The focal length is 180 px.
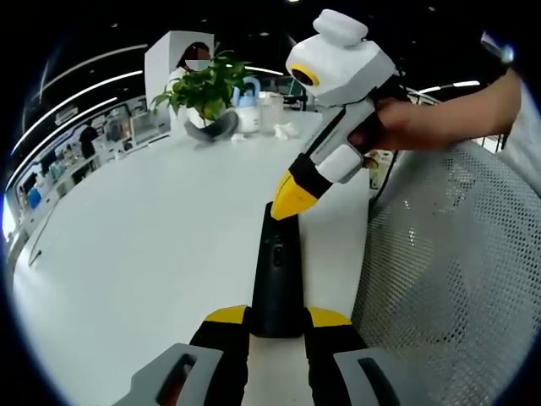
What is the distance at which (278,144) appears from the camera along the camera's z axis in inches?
17.43

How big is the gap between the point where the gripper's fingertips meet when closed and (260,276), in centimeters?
2.0

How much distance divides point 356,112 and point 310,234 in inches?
5.06

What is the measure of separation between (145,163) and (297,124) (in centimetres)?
60.1

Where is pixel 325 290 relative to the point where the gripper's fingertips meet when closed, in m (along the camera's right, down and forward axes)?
(0.040, 0.009, 0.013)

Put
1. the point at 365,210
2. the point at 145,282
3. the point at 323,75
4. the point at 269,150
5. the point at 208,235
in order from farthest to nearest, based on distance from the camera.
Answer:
the point at 269,150 → the point at 365,210 → the point at 208,235 → the point at 145,282 → the point at 323,75

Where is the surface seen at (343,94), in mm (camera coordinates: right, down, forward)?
(46, -90, 101)

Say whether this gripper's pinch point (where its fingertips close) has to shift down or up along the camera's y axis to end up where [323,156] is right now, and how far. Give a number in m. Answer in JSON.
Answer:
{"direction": "up", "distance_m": 0.094}

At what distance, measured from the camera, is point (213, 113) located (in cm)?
49.1

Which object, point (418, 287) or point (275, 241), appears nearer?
point (418, 287)

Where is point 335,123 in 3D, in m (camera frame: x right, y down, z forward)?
(0.048, -0.081, 0.133)

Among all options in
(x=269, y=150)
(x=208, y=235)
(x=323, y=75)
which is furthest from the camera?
(x=269, y=150)

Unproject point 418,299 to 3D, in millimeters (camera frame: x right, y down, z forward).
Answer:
(108, 63, 98)

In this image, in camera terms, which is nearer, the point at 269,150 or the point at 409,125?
the point at 409,125

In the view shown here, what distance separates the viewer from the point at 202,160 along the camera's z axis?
1.222ft

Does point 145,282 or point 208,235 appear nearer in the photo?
point 145,282

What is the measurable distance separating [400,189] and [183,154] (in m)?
0.509

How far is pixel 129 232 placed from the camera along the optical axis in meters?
0.188

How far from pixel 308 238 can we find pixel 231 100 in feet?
1.775

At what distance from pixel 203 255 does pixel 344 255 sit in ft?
0.460

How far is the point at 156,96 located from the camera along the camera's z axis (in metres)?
0.417

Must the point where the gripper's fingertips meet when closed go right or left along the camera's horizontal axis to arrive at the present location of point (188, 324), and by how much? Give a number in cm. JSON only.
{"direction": "left", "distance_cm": 6.9}

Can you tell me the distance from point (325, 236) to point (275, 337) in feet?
0.381

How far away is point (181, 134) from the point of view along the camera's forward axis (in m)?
0.694

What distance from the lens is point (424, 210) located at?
134 millimetres

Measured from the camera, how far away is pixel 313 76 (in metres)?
0.101

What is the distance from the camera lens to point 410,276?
11.8 centimetres
